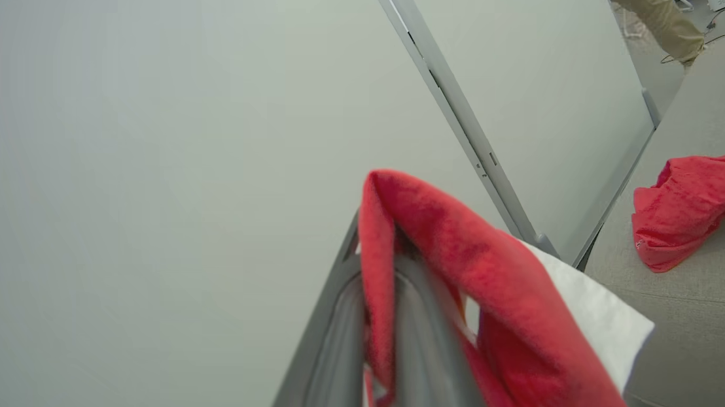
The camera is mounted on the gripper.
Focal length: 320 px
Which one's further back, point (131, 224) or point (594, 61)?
Point (594, 61)

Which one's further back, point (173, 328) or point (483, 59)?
Point (483, 59)

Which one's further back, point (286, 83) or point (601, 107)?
Point (601, 107)

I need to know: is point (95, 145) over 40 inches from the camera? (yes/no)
No

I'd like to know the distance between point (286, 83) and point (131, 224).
12.0 inches

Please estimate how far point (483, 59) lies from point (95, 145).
30.9 inches

